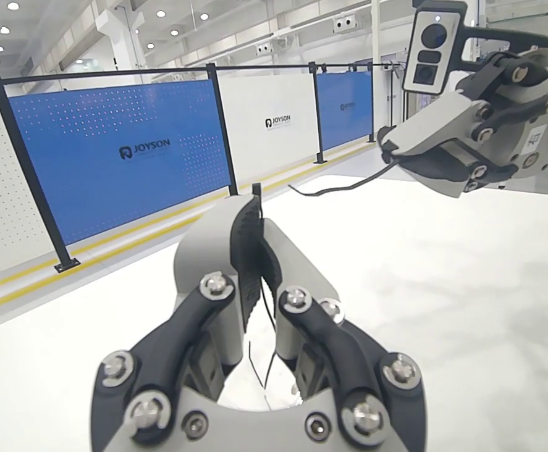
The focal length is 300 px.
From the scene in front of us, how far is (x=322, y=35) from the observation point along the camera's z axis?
5.240 meters

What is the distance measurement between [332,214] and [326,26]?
19.285 ft

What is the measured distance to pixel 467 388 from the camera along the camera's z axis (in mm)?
223

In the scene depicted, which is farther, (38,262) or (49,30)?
(49,30)

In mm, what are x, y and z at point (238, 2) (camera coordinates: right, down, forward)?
(-634, -4057, 5115)

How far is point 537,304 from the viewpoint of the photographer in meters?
0.288

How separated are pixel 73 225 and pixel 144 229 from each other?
503 mm

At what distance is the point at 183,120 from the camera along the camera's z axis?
2.240m

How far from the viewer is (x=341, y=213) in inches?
22.13

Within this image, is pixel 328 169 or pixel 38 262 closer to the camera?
pixel 38 262

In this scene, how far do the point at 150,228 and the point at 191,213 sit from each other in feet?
1.212

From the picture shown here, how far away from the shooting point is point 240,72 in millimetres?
2864

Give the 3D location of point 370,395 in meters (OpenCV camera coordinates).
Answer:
(0.021, 0.037, 0.065)

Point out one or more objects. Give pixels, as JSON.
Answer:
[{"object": "strap", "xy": [344, 189]}]

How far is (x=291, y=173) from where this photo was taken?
3.316 m

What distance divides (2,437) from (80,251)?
200.7 cm

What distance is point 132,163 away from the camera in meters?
2.003

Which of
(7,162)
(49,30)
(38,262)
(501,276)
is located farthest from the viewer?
(49,30)
